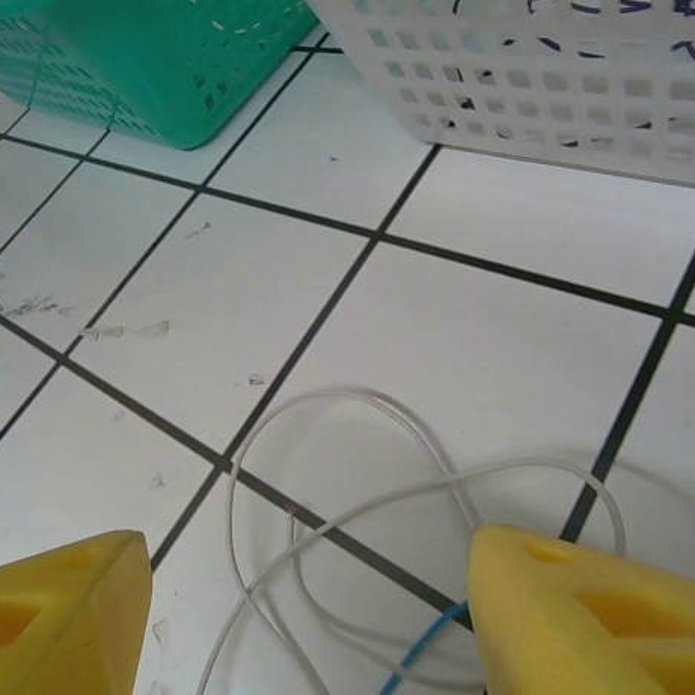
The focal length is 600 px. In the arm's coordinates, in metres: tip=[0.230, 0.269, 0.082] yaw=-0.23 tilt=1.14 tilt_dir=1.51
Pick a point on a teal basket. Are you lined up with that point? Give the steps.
Teal basket: pixel (153, 55)
Spot straight below the gripper: (414, 640)
Gap right in the picture: about -0.064 m
Gap up in the picture: about 0.210 m
Picture right, in the arm's axes = (cos(yaw), sin(yaw)) = (cos(-0.23), sin(-0.23)) = (0.974, -0.228)
Picture up, in the arm's axes = (-sin(yaw), cos(yaw)) = (0.228, 0.974)
Move = gap right * picture right + gap up * picture up = -0.064 * (0.974, -0.228) + 0.210 * (0.228, 0.974) = (-0.014, 0.219) m
Goal = tip + move = (0.230, 0.269) + (-0.014, 0.219) = (0.216, 0.488) m
Length of the move = sqrt((-0.014)^2 + 0.219^2) = 0.219 m
Lined up (within 0.02 m)? 0.219 >= 0.02, so no
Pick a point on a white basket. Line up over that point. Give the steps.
White basket: pixel (635, 73)
Spot straight below the gripper: (414, 640)
Gap right in the picture: about 0.084 m
Gap up in the picture: about 0.111 m
Picture right, in the arm's axes = (cos(yaw), sin(yaw)) = (cos(-0.23), sin(-0.23)) = (0.974, -0.228)
Picture up, in the arm's axes = (-sin(yaw), cos(yaw)) = (0.228, 0.974)
Move = gap right * picture right + gap up * picture up = 0.084 * (0.974, -0.228) + 0.111 * (0.228, 0.974) = (0.107, 0.089) m
Goal = tip + move = (0.230, 0.269) + (0.107, 0.089) = (0.337, 0.358) m
Length of the move = sqrt(0.107^2 + 0.089^2) = 0.139 m
Lined up to begin with (within 0.02 m)? 0.139 >= 0.02, so no
